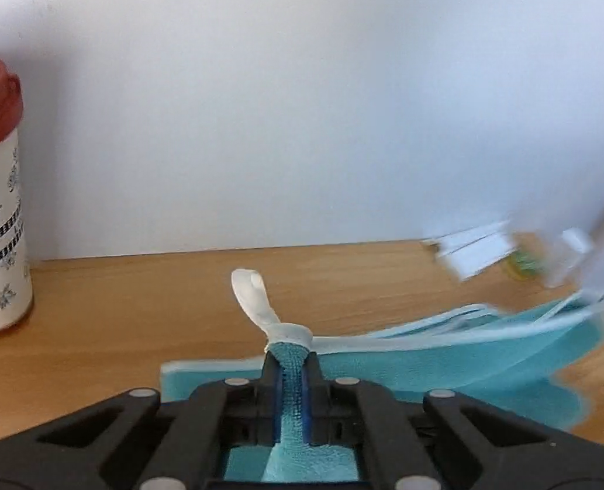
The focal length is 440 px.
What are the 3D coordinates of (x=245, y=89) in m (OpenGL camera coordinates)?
(-0.037, 0.103, -0.276)

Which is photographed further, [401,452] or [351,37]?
[351,37]

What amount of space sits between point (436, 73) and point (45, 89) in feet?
0.92

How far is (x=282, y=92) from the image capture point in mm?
288

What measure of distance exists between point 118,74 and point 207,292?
7.10 inches

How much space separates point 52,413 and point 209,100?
231 mm

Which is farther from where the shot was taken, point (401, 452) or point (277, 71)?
point (277, 71)

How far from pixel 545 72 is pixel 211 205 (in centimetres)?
33.2

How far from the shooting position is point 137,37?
22.3 centimetres

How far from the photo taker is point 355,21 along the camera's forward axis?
26.2 cm

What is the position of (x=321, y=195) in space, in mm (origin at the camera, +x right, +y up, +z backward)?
(17, 42, -373)

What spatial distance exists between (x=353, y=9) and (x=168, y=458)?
0.899 ft

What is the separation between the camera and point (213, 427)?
2.95 inches

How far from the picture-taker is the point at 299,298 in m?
0.36

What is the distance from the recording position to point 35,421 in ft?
0.74

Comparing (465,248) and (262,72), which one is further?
(465,248)

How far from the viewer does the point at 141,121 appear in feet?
0.87

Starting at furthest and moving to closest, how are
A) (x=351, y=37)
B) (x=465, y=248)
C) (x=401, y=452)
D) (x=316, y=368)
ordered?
(x=465, y=248) > (x=351, y=37) > (x=316, y=368) > (x=401, y=452)

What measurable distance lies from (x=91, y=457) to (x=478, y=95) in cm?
38.1

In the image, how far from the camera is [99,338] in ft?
0.94

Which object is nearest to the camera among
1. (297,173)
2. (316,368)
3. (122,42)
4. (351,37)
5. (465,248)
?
(316,368)

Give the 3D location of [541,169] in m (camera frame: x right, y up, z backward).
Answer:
(0.283, 0.090, -0.458)

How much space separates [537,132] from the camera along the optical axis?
0.41 metres
